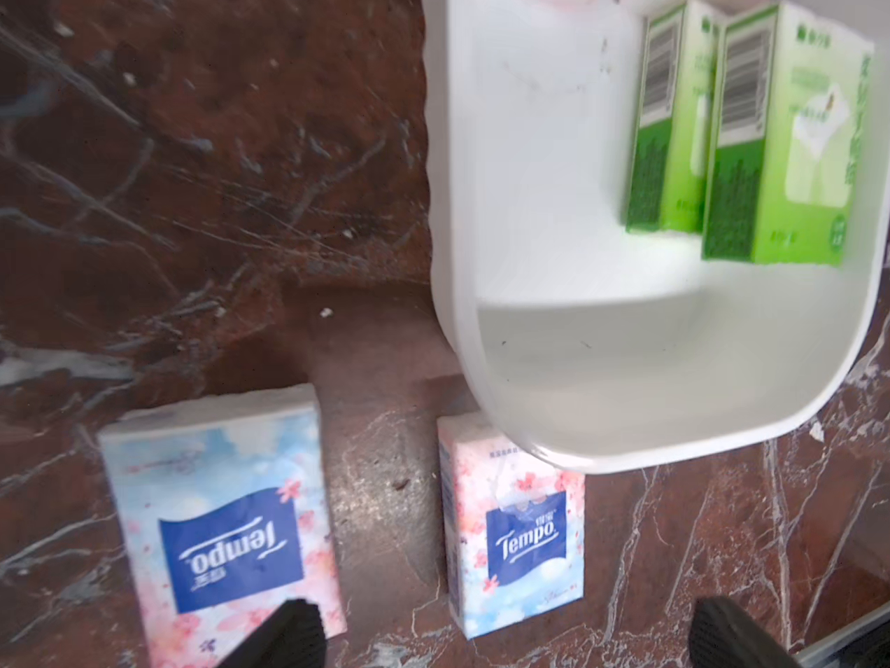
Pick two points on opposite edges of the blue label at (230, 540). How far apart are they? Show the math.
Real span ≈ 2.6 cm
Edge pixels: (221, 507), (246, 595)
Span in pixels = √((246 − 221)² + (595 − 507)²) = 91 px
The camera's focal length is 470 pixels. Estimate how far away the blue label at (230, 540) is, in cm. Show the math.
Depth = focal length × real span / span in pixels = 470 × 2.6 / 91 = 13.4 cm
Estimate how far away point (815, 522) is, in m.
0.300
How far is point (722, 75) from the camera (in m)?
0.159
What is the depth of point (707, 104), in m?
0.168
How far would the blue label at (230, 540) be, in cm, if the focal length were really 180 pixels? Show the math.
Depth = focal length × real span / span in pixels = 180 × 2.6 / 91 = 5.1 cm
